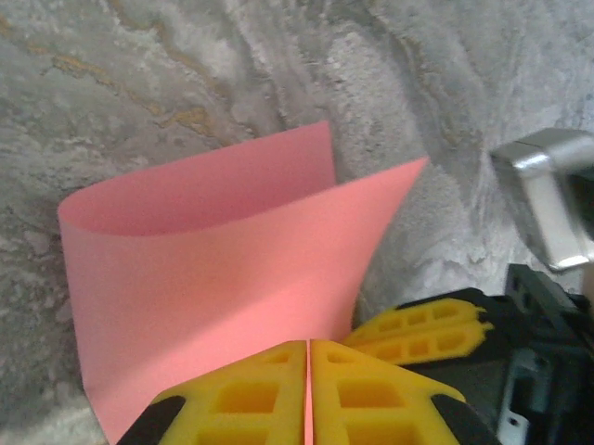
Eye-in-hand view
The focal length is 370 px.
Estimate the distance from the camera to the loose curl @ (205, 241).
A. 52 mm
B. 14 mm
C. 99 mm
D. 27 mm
C

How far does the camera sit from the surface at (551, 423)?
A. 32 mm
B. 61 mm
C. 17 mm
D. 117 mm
D

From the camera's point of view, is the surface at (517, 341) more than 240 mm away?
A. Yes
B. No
B

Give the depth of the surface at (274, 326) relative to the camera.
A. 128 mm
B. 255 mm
A

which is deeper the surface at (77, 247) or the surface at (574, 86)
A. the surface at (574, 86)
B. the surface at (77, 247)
A

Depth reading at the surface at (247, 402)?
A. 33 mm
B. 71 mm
B

